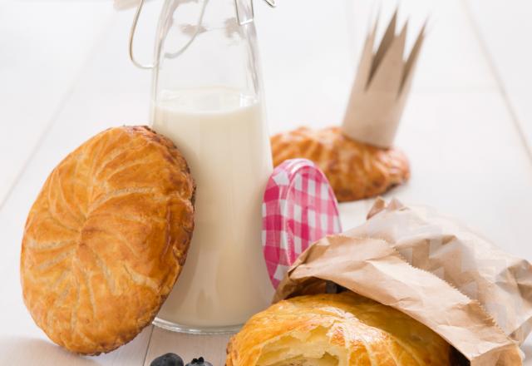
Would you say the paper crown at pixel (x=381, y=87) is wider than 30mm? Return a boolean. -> true
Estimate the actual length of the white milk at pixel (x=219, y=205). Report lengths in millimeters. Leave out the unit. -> 133
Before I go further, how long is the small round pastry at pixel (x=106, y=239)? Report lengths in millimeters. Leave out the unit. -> 123
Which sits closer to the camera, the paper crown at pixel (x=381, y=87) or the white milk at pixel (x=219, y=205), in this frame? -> white milk
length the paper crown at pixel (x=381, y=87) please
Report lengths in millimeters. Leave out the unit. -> 101
